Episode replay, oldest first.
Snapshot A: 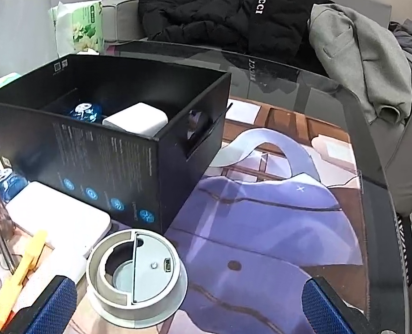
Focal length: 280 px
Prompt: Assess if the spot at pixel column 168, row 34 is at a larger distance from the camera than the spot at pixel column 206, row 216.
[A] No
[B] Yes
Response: [B] Yes

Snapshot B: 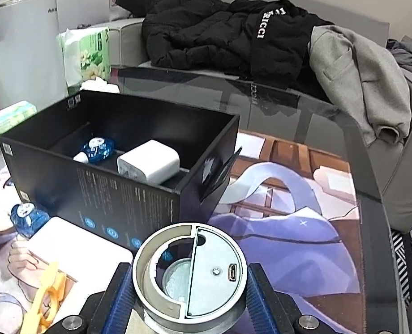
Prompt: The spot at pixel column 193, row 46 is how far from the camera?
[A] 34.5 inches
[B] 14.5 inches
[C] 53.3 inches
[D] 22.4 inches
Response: [A] 34.5 inches

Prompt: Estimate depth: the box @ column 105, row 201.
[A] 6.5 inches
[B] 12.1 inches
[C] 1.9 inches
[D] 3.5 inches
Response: [A] 6.5 inches

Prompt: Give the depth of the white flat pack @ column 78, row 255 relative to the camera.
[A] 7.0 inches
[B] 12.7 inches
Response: [A] 7.0 inches

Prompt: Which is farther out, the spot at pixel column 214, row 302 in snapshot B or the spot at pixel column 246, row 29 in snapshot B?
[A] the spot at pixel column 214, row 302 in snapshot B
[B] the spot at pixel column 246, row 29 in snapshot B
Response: [B] the spot at pixel column 246, row 29 in snapshot B

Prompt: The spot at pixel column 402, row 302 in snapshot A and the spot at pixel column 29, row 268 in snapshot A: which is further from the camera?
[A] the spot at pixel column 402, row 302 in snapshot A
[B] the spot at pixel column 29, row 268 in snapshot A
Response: [A] the spot at pixel column 402, row 302 in snapshot A

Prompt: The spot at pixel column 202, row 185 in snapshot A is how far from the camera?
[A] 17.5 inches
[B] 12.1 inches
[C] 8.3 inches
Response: [C] 8.3 inches

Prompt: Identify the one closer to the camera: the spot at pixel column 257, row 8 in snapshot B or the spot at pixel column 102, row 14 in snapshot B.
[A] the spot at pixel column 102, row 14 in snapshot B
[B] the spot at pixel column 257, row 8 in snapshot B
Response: [B] the spot at pixel column 257, row 8 in snapshot B

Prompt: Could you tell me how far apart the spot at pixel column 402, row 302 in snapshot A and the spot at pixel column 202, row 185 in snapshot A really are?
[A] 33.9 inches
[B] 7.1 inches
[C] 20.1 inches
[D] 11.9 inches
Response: [B] 7.1 inches

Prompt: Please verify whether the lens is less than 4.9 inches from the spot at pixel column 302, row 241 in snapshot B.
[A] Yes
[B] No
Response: [B] No

